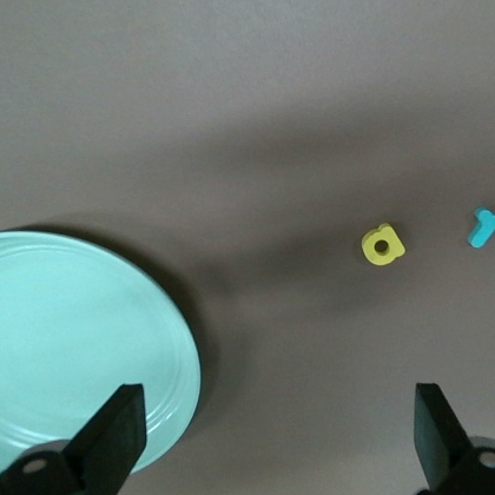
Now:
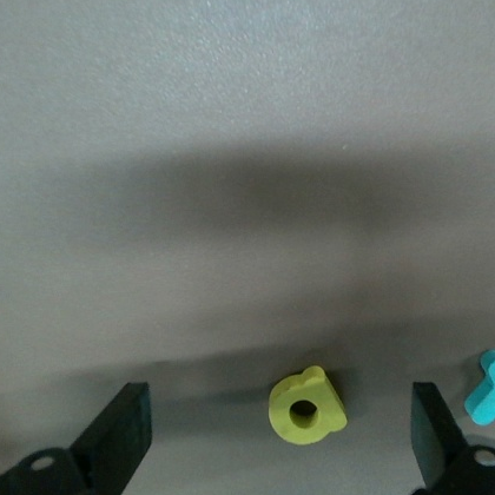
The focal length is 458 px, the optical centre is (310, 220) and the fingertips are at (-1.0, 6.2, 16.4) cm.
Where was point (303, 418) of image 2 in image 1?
[382, 250]
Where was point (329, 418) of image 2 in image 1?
[395, 249]
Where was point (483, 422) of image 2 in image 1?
[478, 246]
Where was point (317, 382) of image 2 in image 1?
[387, 229]
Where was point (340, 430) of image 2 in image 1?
[401, 255]
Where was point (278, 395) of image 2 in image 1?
[367, 238]
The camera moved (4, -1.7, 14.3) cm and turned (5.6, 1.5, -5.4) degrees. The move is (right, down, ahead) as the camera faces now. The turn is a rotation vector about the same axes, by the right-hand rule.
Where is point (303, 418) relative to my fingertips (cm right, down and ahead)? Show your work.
Match in image 1: (382, 250)
Lens distortion: small
With the camera's turn undone = (382, 250) rotated by (-5.6, -1.5, 5.4) degrees = (365, 301)
Disparity in y = 301 − 418 = -117 px
Pixels from centre = 301 − 220 = 81 px
Depth = (focal length × move down − pixels from centre × move ahead) ÷ disparity = (458 × (-1.7) − 81 × 14.3) ÷ (-117) = (-778.6 − 1158.3) ÷ (-117) = -1936.9 ÷ (-117) = 16.6 cm
Right of the camera = (x − centre x) × depth ÷ focal length = (303 − 310) × 16.6 ÷ 458 = -0.3 cm
Down from the camera = (y − centre y) × depth ÷ focal length = (418 − 220) × 16.6 ÷ 458 = 7.2 cm
From the fingertips = (right, down, depth) − fingertips = (-0.3, 7.2, 16.6) − (-1.0, 6.2, 16.4) = (0.7, 1.0, 0.2) cm
Between the fingers? maybe
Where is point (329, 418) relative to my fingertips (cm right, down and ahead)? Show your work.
Match in image 1: (395, 249)
Lens distortion: small
With the camera's turn undone = (395, 249) rotated by (-5.6, -1.5, 5.4) degrees = (378, 301)
Disparity in y = 301 − 418 = -117 px
Pixels from centre = 301 − 220 = 81 px
Depth = (focal length × move down − pixels from centre × move ahead) ÷ disparity = (458 × (-1.7) − 81 × 14.3) ÷ (-117) = (-778.6 − 1158.3) ÷ (-117) = -1936.9 ÷ (-117) = 16.6 cm
Right of the camera = (x − centre x) × depth ÷ focal length = (329 − 310) × 16.6 ÷ 458 = 0.7 cm
Down from the camera = (y − centre y) × depth ÷ focal length = (418 − 220) × 16.6 ÷ 458 = 7.2 cm
From the fingertips = (right, down, depth) − fingertips = (0.7, 7.2, 16.6) − (-1.0, 6.2, 16.4) = (1.7, 1.0, 0.2) cm
Between the fingers? maybe
